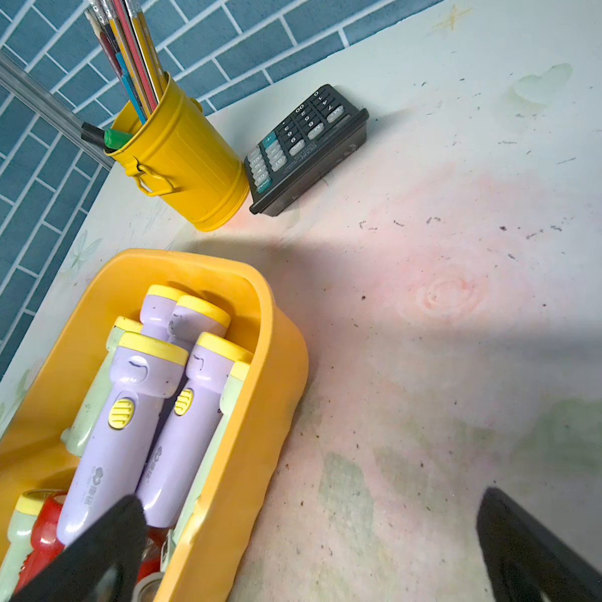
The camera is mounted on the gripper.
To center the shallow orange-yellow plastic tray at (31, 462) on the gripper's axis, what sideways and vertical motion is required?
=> The in-plane displacement from the gripper axis to the shallow orange-yellow plastic tray at (31, 462) amounts to 22.5 centimeters left and 14.0 centimeters down.
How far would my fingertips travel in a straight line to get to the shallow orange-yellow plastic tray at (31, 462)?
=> The shallow orange-yellow plastic tray at (31, 462) is 29.6 centimeters away.
